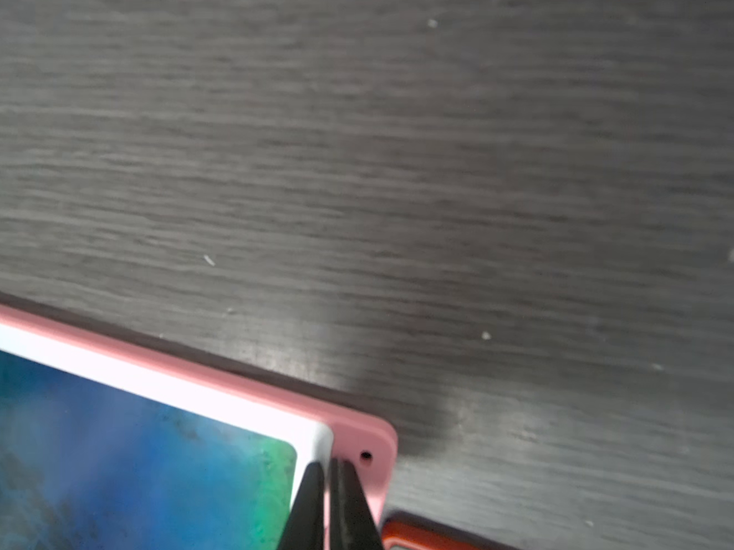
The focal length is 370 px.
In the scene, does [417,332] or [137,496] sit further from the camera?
[137,496]

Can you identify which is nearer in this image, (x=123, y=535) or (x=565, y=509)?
(x=565, y=509)

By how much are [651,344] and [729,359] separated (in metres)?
0.013

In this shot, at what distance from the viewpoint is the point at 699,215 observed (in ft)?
0.227

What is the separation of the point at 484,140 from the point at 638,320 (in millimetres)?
45

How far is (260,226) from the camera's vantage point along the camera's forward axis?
83 mm

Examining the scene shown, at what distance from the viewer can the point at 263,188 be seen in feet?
0.261

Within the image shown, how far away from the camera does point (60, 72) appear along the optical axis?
78 millimetres

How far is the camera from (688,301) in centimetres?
7.4

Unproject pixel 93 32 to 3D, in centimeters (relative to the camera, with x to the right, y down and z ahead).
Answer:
(-5.8, -4.8, 7.4)

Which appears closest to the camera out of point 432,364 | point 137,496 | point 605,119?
point 605,119

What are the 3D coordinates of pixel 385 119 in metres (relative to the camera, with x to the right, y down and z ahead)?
(0.003, -0.028, 0.071)

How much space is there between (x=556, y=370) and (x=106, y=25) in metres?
0.117

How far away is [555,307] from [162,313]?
0.093 metres

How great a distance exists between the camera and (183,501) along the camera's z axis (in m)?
0.109

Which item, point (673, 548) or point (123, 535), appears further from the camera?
point (123, 535)

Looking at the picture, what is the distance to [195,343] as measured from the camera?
0.096 m

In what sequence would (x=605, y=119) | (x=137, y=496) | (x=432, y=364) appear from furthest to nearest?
1. (x=137, y=496)
2. (x=432, y=364)
3. (x=605, y=119)

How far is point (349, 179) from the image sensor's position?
0.076 meters

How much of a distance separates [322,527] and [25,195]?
10.4cm

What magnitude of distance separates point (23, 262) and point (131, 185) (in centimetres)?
4.4

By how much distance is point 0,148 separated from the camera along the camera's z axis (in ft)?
0.282

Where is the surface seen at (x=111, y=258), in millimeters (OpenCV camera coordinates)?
(-66, -4, 92)
